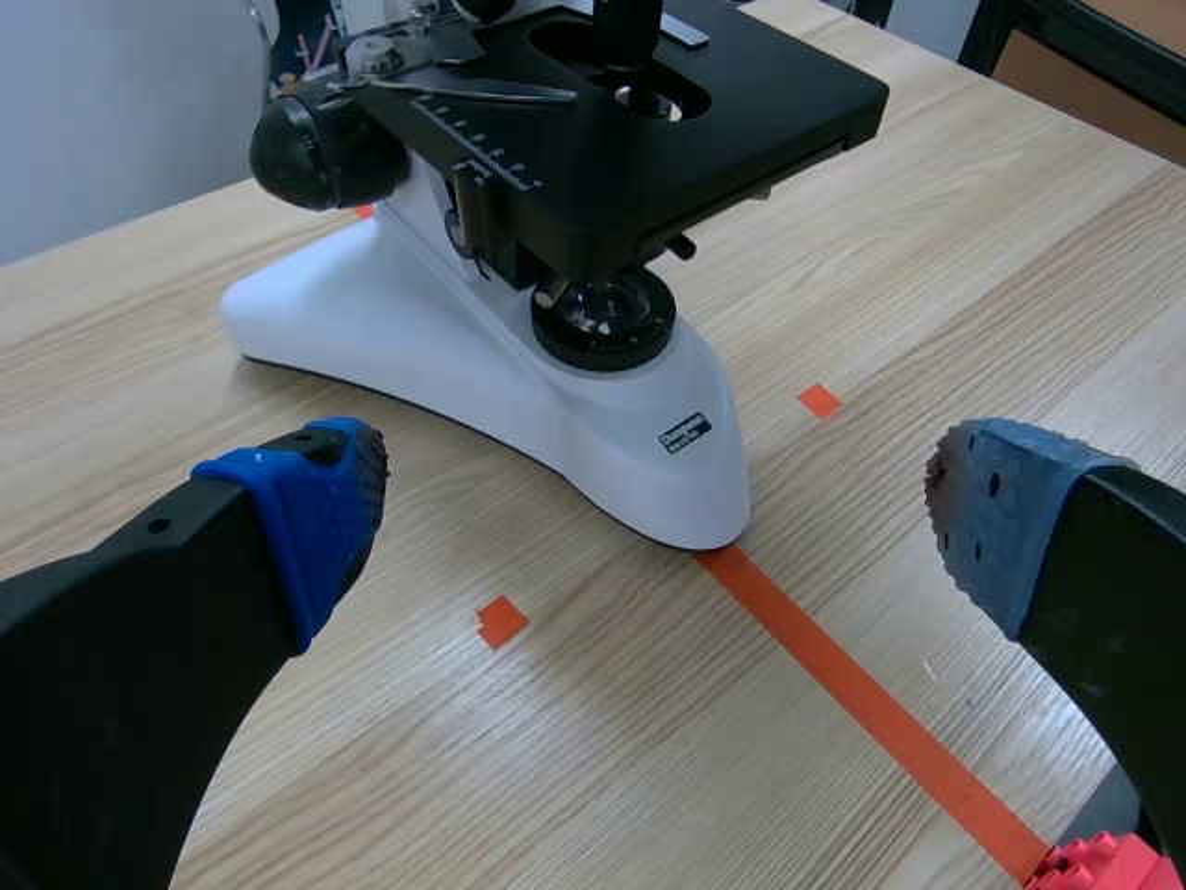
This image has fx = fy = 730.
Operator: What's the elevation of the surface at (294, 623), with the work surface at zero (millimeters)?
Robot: 206
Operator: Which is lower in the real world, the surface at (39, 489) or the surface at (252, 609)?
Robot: surface at (39, 489)
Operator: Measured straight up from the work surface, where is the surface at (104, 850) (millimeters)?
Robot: 222
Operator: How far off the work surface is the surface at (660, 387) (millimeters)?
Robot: 67
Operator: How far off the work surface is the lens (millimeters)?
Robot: 299
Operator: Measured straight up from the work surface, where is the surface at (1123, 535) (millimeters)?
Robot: 232
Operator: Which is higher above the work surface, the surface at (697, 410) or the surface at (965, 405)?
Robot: surface at (697, 410)
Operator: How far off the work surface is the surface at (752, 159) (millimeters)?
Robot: 182
